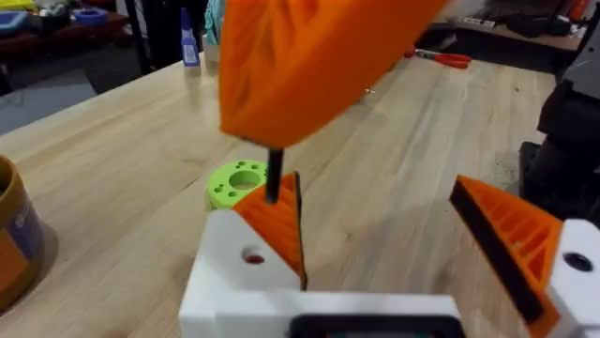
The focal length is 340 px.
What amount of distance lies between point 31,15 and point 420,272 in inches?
60.87

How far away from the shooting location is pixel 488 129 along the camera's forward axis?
0.595 metres

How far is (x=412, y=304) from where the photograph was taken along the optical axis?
12.3 cm

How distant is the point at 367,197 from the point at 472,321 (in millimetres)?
177

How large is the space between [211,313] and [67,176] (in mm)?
410

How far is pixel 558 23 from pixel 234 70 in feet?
7.307

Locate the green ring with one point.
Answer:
[236, 183]

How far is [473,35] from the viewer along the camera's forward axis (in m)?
1.643

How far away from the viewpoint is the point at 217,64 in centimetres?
77.2

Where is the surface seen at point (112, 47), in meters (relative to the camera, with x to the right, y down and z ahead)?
(-1.545, -1.040, 2.844)

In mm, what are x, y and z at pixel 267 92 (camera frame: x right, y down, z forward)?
(-7, -18, 78)

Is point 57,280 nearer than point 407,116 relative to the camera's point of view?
Yes

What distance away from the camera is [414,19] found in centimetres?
6.2

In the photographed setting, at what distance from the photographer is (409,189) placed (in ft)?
1.487

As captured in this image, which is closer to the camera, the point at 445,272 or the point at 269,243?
the point at 269,243

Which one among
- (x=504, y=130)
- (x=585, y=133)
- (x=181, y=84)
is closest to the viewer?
(x=585, y=133)

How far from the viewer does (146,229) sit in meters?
0.378

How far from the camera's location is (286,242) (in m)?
0.169
